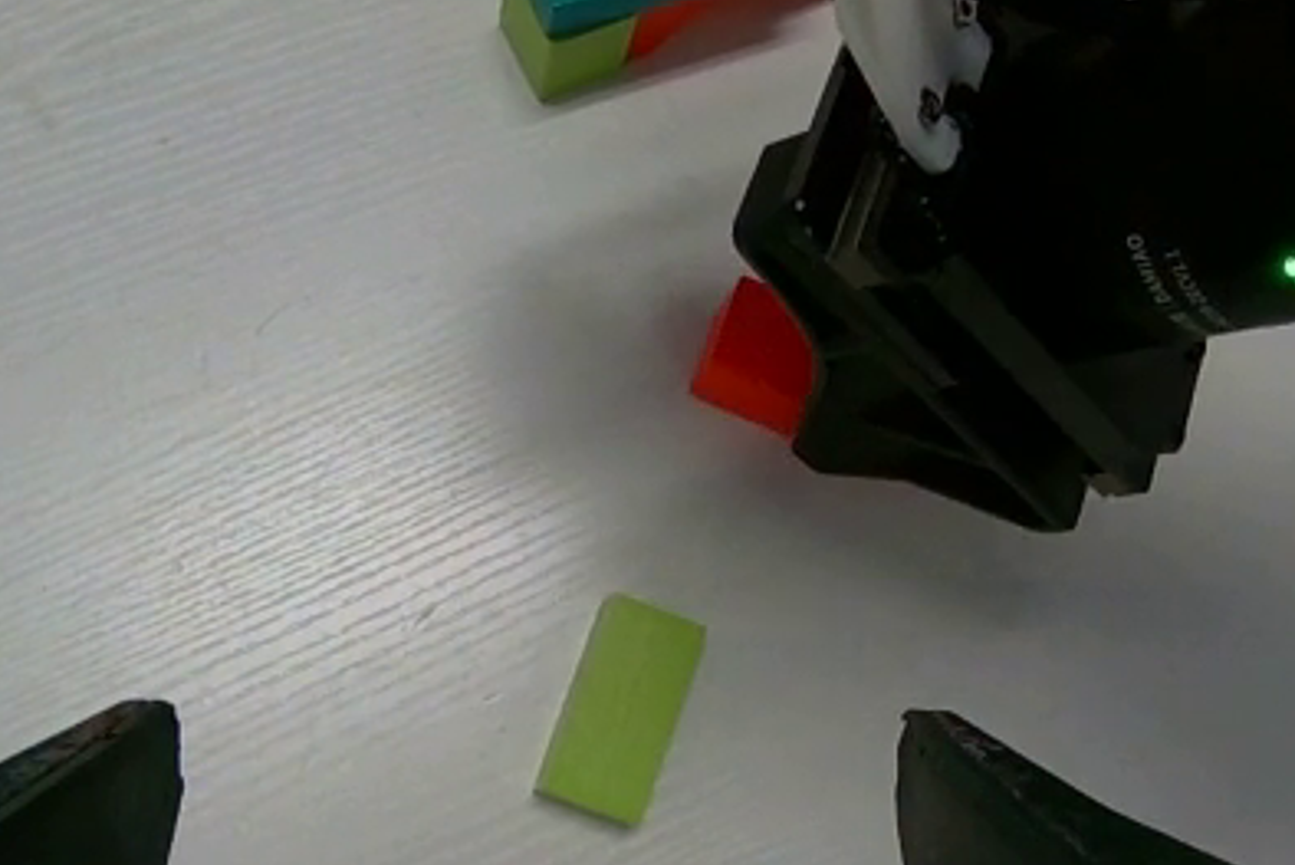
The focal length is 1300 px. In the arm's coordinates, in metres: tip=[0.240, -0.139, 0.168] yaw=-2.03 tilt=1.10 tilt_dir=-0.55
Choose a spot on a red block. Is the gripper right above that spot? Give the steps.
Red block: pixel (757, 356)
Going straight down, the gripper lands at: (441, 803)
Offset right in the image ≈ 0.072 m
Offset up in the image ≈ 0.106 m
Image right, in the arm's axes = (cos(yaw), sin(yaw)) = (cos(-2.03), sin(-2.03)) = (-0.443, -0.896)
Image up, in the arm's axes = (-sin(yaw), cos(yaw)) = (0.896, -0.443)
Move = offset right × image right + offset up × image up = 0.072 × (-0.443, -0.896) + 0.106 × (0.896, -0.443) = (0.063, -0.111) m
New position = tip + move = (0.240, -0.139) + (0.063, -0.111) = (0.303, -0.250) m
Length of the move = √(0.063² + (-0.111)²) = 0.128 m
Lined up (within 0.02 m)? 0.128 ≥ 0.02, so no
